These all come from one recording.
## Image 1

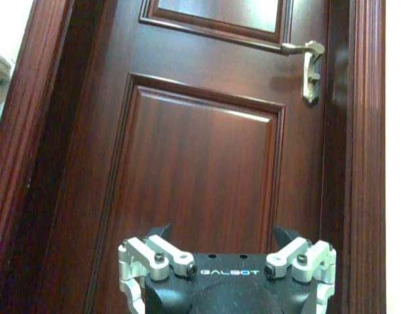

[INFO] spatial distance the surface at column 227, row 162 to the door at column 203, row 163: 2.6 in.
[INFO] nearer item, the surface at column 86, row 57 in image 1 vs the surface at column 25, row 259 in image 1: The surface at column 25, row 259 in image 1.
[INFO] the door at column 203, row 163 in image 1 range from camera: 22.0 in.
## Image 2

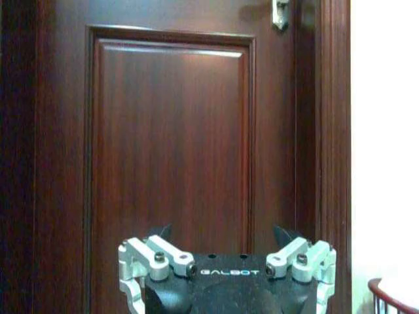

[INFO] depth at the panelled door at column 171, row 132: 21.7 in.
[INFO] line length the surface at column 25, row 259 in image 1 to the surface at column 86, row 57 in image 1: 15.4 in.
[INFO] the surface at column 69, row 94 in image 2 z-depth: 20.4 in.
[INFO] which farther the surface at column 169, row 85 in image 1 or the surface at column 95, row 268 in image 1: The surface at column 169, row 85 in image 1.
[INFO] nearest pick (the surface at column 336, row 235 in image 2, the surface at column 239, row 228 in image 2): The surface at column 336, row 235 in image 2.
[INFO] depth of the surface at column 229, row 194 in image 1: 21.6 in.
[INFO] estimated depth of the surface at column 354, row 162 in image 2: 19.7 in.
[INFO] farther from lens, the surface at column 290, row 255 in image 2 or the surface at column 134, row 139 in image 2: The surface at column 134, row 139 in image 2.
